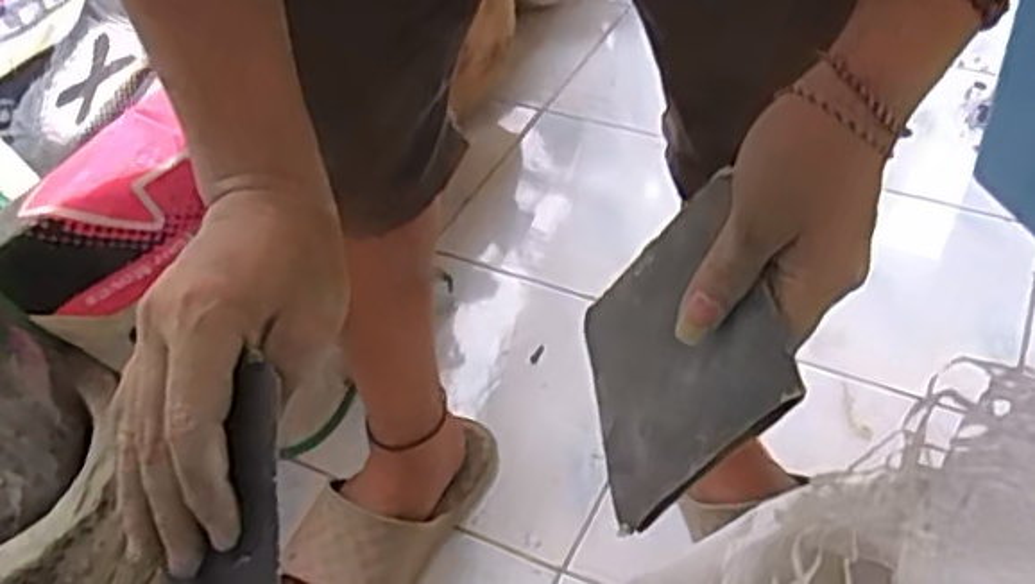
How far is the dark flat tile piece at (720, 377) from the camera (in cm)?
44.9
